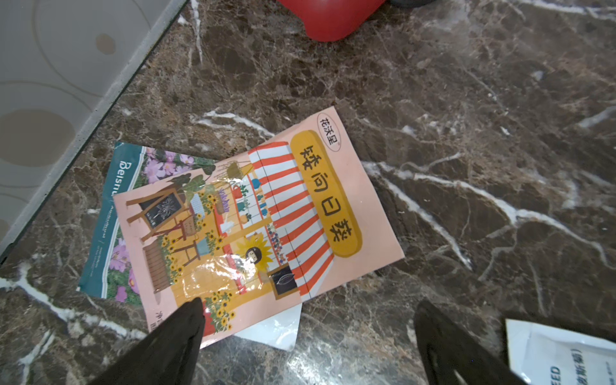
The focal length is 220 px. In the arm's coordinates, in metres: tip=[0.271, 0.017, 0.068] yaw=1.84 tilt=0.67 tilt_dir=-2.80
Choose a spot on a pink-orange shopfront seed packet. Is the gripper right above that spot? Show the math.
Pink-orange shopfront seed packet: at (251, 235)
Going straight down, the gripper lands at: (309, 289)
Offset right in the picture ≈ -0.040 m
Offset up in the picture ≈ 0.033 m
Picture right, in the arm's axes = (cos(yaw), sin(yaw)) = (cos(1.84), sin(1.84)) = (-0.266, 0.964)
Picture up, in the arm's axes = (-sin(yaw), cos(yaw)) = (-0.964, -0.266)
Move = offset right · picture right + offset up · picture up = -0.040 · (-0.266, 0.964) + 0.033 · (-0.964, -0.266) = (-0.021, -0.047) m
Goal = tip + move = (0.271, 0.017) + (-0.021, -0.047) = (0.250, -0.030) m
Distance to move = √((-0.021)² + (-0.047)²) = 0.051 m
Lined up (within 0.02 m)? 0.051 ≥ 0.02, so no
